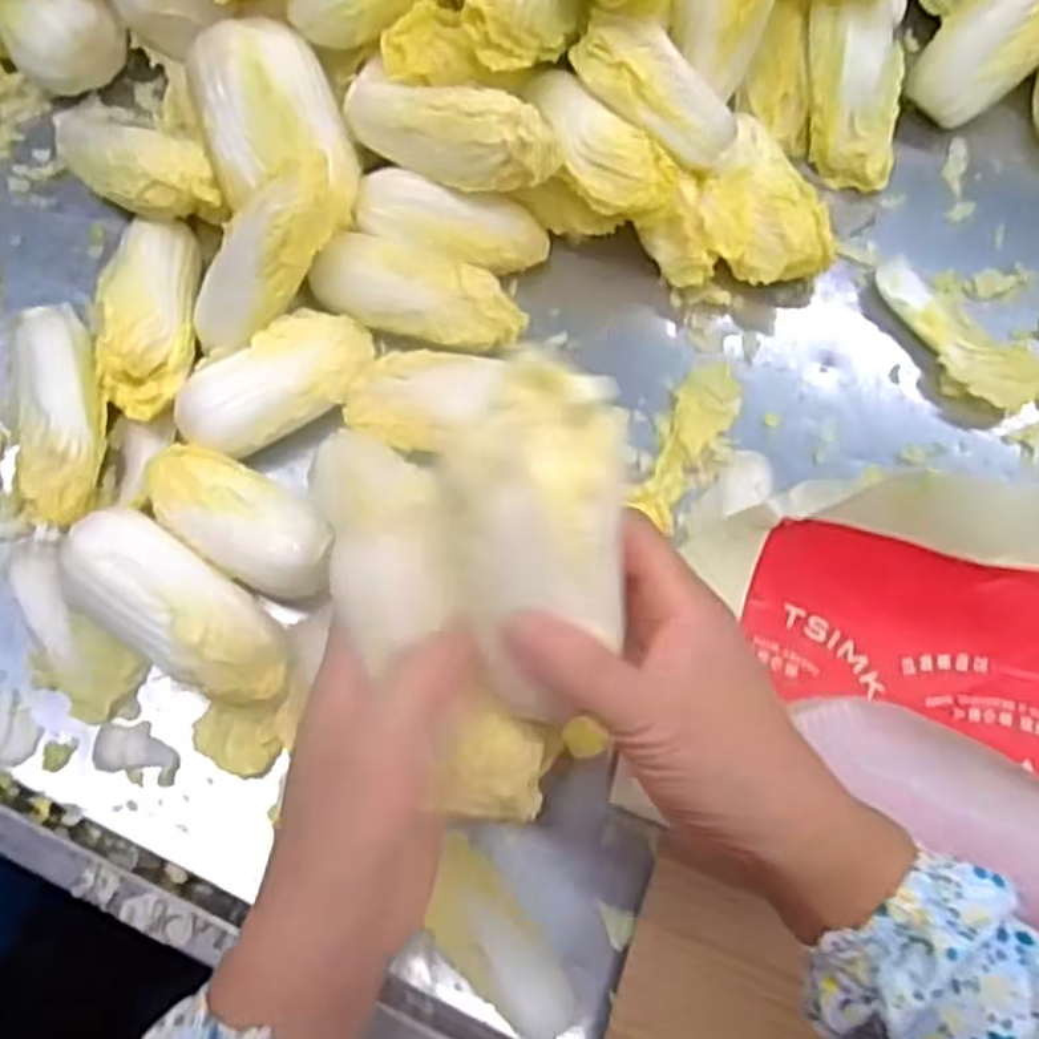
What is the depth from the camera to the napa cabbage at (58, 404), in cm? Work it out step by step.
Edges: (55, 304), (62, 527)
True size across the line of sight ≈ 12.0 cm
Apparent size = √((62 − 55)² + (527 − 304)²) = 223 px
Focal length ≈ 970 px
Distance from the camera = focal length × true size / apparent size = 970 × 12.0 / 223 = 52.2 cm
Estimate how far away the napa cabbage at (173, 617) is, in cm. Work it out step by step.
Edges: (69, 529), (283, 692)
True size across the line of sight ≈ 13.3 cm
Apparent size = √((283 − 69)² + (692 − 529)²) = 269 px
Distance from the camera = focal length × true size / apparent size = 970 × 13.3 / 269 = 48.0 cm
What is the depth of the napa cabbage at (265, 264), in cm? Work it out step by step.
Edges: (324, 157), (204, 354)
True size across the line of sight ≈ 11.9 cm
Apparent size = √((324 − 204)² + (354 − 157)²) = 231 px
Distance from the camera = focal length × true size / apparent size = 970 × 11.9 / 231 = 50.0 cm
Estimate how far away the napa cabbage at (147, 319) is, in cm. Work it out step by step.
Edges: (154, 220), (138, 422)
True size across the line of sight ≈ 11.2 cm
Apparent size = √((154 − 138)² + (422 − 220)²) = 203 px
Distance from the camera = focal length × true size / apparent size = 970 × 11.2 / 203 = 53.5 cm
